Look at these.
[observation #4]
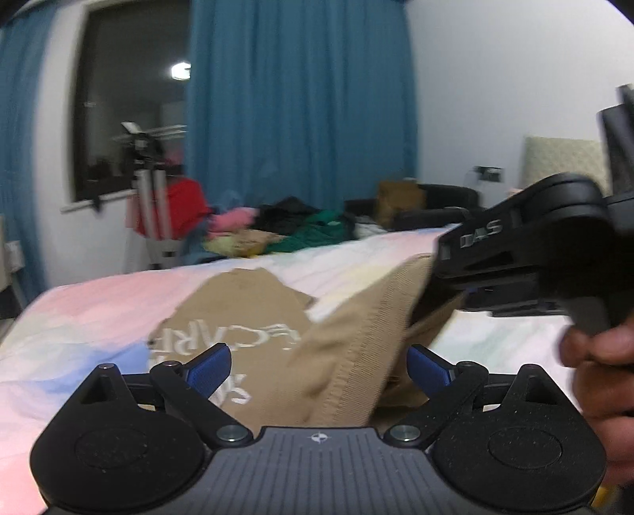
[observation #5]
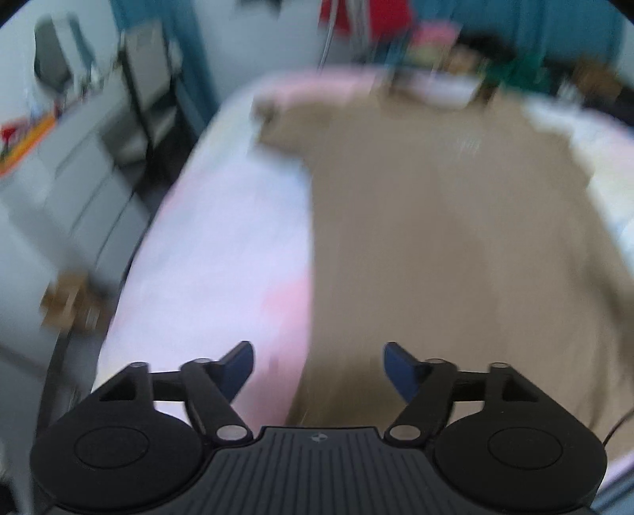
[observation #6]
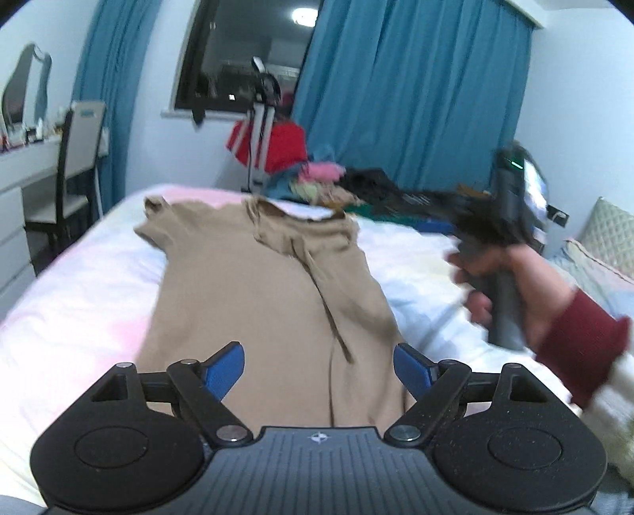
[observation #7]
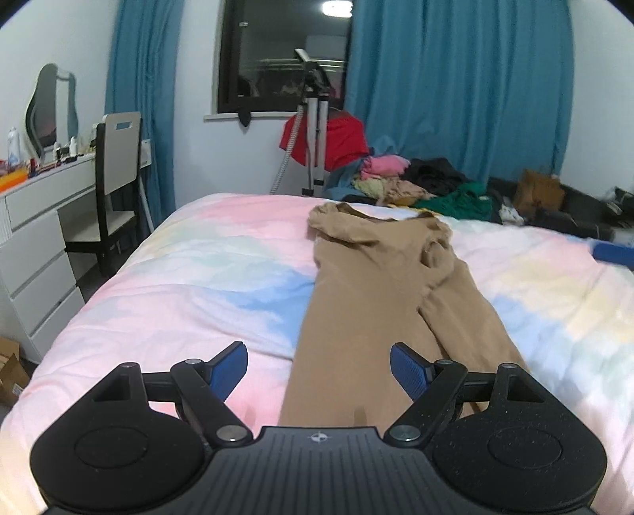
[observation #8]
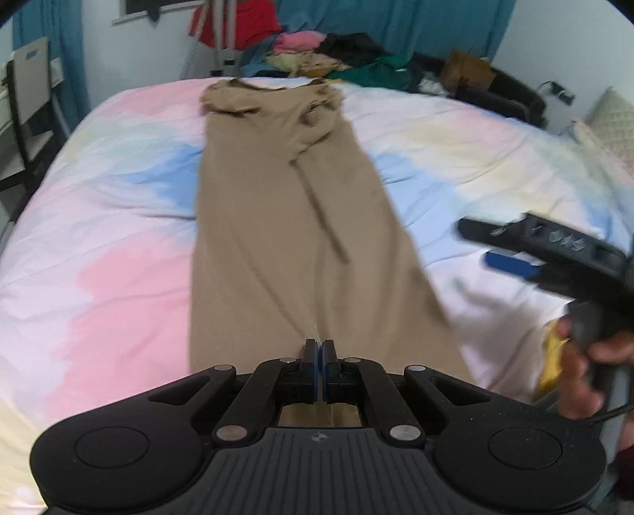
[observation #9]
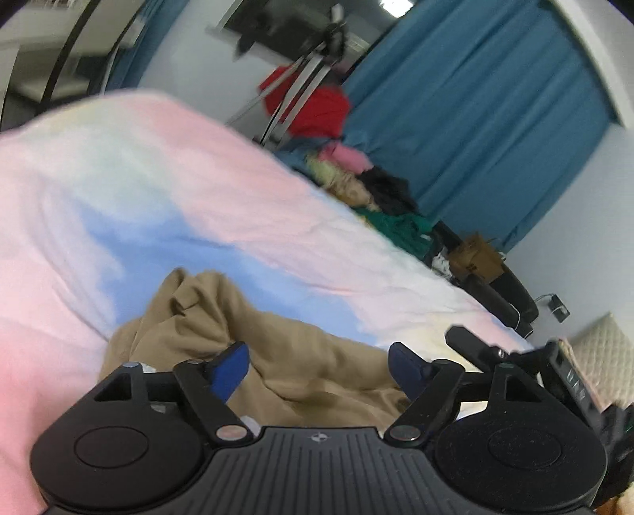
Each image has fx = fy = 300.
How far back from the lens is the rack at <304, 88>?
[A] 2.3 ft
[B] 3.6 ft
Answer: [B] 3.6 ft
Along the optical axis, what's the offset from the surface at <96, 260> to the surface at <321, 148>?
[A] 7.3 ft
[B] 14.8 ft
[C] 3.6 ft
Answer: [C] 3.6 ft
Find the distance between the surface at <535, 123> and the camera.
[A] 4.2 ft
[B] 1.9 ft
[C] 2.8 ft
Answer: [A] 4.2 ft
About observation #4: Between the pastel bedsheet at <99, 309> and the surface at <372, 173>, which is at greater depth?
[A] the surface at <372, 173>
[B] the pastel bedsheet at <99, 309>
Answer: [A] the surface at <372, 173>
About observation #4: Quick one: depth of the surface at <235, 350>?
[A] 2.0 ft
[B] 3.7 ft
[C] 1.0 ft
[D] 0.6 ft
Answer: [C] 1.0 ft
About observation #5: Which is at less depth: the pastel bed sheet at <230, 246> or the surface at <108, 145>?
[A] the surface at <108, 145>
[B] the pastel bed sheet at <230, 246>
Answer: [B] the pastel bed sheet at <230, 246>
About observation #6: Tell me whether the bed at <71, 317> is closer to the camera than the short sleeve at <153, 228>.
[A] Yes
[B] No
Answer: [A] Yes
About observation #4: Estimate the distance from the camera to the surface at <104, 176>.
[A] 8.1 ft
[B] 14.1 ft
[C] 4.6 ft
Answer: [C] 4.6 ft
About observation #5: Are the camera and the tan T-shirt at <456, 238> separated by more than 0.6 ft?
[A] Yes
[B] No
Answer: [A] Yes
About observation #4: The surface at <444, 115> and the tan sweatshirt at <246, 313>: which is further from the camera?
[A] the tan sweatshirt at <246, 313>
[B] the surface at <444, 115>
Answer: [B] the surface at <444, 115>
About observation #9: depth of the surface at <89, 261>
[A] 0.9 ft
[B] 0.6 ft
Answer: [B] 0.6 ft
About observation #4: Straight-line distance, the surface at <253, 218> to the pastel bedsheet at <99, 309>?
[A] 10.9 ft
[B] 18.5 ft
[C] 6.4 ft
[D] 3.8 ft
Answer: [D] 3.8 ft
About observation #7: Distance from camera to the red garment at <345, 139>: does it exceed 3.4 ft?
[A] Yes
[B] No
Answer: [A] Yes
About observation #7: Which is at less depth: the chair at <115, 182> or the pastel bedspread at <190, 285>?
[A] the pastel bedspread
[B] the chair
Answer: [A] the pastel bedspread
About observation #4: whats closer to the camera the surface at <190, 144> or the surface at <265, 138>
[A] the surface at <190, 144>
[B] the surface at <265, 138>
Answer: [A] the surface at <190, 144>
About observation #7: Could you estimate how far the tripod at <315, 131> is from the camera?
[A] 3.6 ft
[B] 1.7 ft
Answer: [A] 3.6 ft
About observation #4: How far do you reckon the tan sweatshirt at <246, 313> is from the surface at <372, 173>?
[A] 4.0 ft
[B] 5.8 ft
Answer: [B] 5.8 ft
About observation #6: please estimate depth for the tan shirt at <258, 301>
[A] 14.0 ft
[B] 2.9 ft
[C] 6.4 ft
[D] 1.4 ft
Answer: [D] 1.4 ft
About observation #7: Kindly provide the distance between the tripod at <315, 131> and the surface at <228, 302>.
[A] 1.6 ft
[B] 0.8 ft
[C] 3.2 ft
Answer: [C] 3.2 ft
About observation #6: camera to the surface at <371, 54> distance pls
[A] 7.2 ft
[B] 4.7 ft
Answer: [B] 4.7 ft
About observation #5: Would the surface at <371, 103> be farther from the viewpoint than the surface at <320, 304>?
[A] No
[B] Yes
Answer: [B] Yes
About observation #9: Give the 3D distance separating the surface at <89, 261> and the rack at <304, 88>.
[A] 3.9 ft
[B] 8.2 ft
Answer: [A] 3.9 ft
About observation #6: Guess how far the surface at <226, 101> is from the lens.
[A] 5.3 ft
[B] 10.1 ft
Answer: [A] 5.3 ft
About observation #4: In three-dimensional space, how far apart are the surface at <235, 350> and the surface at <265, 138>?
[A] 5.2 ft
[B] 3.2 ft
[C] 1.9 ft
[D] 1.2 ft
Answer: [A] 5.2 ft
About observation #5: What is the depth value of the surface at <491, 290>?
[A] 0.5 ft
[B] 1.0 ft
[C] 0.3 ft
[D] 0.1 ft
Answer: [B] 1.0 ft
